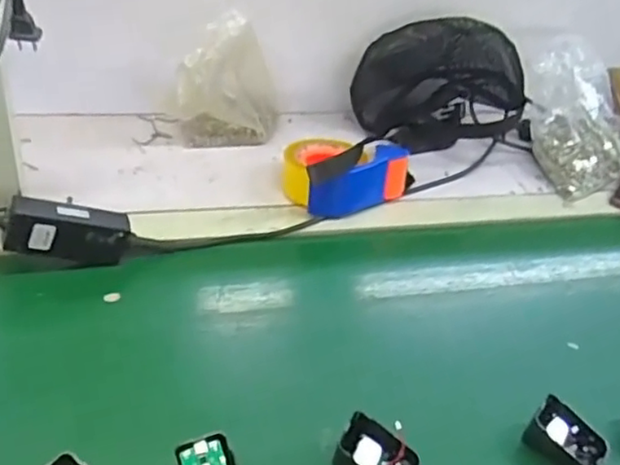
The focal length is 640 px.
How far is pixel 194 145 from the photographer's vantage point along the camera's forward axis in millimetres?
879

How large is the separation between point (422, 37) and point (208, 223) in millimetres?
424

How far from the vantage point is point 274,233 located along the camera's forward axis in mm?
773

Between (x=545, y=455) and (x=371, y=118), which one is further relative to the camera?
(x=371, y=118)

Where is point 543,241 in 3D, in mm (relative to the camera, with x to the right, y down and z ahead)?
(338, 13, 926)

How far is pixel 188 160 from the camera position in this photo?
853 millimetres

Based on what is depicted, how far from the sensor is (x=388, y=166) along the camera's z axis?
31.33 inches

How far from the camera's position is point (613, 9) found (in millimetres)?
1409

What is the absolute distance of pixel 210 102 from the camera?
2.738 feet

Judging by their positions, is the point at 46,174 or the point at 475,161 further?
the point at 475,161

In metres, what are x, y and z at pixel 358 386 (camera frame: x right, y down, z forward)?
(0.068, 0.214, 0.890)

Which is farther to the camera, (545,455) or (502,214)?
(502,214)

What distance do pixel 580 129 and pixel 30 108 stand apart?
86.0 cm

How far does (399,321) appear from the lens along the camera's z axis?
2.779ft

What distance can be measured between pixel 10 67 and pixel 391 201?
65.3 cm

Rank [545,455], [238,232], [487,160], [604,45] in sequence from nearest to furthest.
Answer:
[545,455], [238,232], [487,160], [604,45]

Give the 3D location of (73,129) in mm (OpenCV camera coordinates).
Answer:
(-329, -144, 895)

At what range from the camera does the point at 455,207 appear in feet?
2.89

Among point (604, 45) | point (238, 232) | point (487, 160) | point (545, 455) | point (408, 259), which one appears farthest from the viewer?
point (604, 45)

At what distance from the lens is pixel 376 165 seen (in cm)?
78.8

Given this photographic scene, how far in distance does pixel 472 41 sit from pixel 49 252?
2.186 ft

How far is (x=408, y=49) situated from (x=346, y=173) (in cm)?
27.2

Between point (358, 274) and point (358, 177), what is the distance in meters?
0.15
